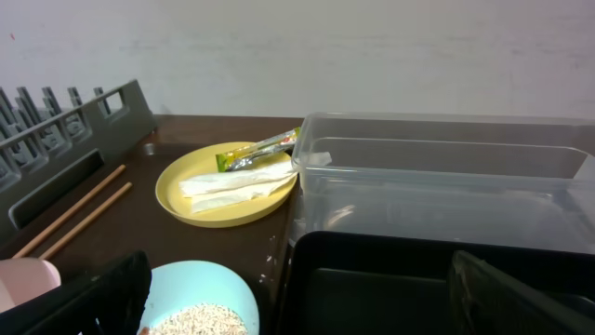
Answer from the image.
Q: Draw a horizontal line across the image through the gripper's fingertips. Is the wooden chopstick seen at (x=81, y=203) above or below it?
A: The wooden chopstick seen at (x=81, y=203) appears above the gripper's fingertips in the image.
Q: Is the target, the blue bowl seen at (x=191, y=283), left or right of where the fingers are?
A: Left.
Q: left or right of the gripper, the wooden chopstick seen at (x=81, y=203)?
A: Left, that's it.
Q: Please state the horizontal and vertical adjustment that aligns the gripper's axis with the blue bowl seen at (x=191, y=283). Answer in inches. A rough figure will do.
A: Move 3 inches to the left and 5 inches down.
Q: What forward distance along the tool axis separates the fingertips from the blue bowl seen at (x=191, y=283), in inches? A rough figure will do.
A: 4 inches from the fingertips.
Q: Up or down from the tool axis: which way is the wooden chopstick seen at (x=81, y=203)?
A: The gripper should go down.
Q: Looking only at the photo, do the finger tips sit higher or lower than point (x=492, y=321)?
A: The finger tips are higher in the photo.
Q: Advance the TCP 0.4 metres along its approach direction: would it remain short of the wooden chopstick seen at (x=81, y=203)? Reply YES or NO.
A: NO
